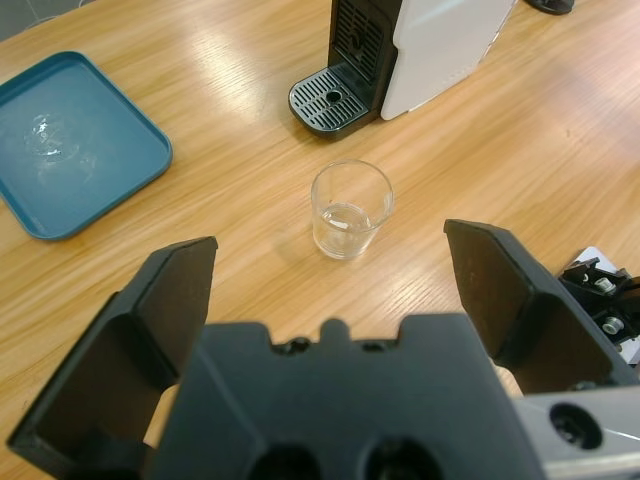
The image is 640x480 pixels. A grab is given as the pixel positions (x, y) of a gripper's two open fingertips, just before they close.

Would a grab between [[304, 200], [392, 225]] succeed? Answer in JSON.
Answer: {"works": true}

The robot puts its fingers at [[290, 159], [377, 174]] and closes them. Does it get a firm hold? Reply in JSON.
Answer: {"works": false, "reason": "slips"}

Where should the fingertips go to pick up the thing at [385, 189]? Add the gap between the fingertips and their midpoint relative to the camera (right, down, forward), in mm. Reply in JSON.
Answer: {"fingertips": [[307, 188], [396, 218]], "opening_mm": 90, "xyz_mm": [24, -53, 284]}

